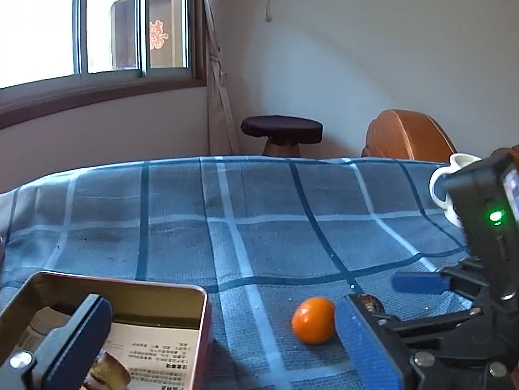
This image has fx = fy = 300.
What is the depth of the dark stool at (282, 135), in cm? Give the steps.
Real size ≈ 53.2 cm
Opposite edges: (247, 135), (322, 137)
Size in the image = √((322 - 247)² + (137 - 135)²) = 75 px
Depth = focal length × real size / size in the image = 300 × 53.2 / 75 = 212.8 cm
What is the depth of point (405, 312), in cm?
22.2
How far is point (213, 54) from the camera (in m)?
2.114
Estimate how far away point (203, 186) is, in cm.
38.3
